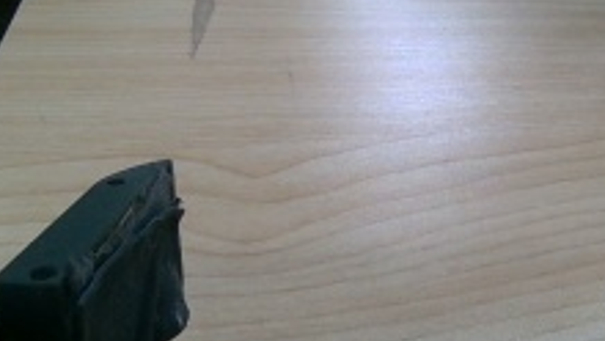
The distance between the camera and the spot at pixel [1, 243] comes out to 20 cm.
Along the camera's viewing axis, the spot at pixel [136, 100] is 26 cm out.
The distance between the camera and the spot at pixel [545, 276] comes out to 19 cm.
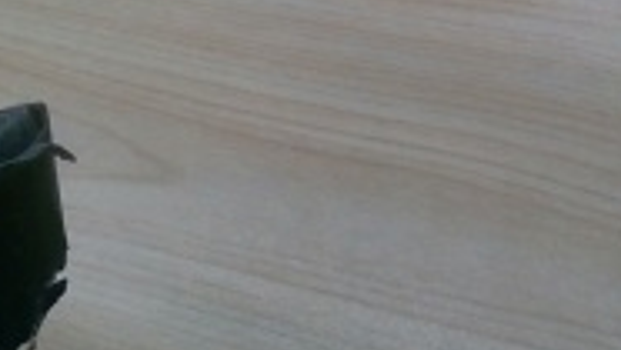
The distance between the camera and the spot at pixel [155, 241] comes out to 13 cm.
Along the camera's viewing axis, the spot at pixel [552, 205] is 12 cm out.
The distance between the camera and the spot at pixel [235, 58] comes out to 15 cm.
